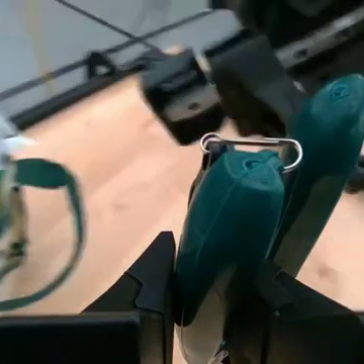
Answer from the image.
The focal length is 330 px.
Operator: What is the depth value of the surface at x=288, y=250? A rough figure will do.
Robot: 98 mm
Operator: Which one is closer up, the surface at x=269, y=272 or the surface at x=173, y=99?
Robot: the surface at x=269, y=272
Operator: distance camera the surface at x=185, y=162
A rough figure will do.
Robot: 523 mm
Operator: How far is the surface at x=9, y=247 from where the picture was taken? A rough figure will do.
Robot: 230 mm
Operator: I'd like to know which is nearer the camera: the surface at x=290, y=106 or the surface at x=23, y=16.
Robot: the surface at x=290, y=106
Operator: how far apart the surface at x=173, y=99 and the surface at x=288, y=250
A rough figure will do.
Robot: 108 mm
